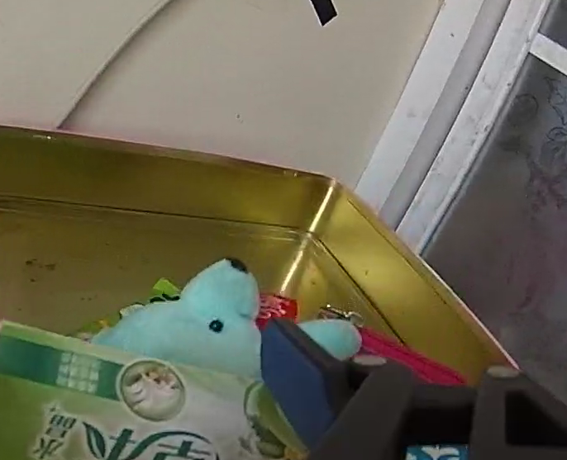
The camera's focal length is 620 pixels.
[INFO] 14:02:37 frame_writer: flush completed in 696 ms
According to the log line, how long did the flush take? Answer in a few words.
696 ms
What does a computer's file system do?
It organises how files are stored and found on a storage device.
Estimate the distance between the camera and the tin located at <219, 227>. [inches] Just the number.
20.0
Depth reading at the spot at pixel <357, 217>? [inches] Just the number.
20.2
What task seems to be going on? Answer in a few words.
Picking up a plush toy
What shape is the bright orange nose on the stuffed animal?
The stuffed animal's nose is black, not bright orange.
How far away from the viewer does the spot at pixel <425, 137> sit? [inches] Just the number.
25.4
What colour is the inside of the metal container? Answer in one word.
Gold
